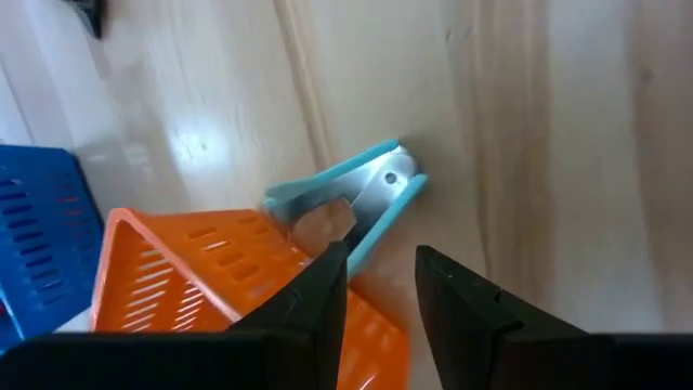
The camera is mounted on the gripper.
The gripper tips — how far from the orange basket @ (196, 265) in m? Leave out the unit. 0.055
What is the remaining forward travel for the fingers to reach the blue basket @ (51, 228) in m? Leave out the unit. 0.076
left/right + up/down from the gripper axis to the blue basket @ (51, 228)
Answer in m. 0.174 left and 0.025 down
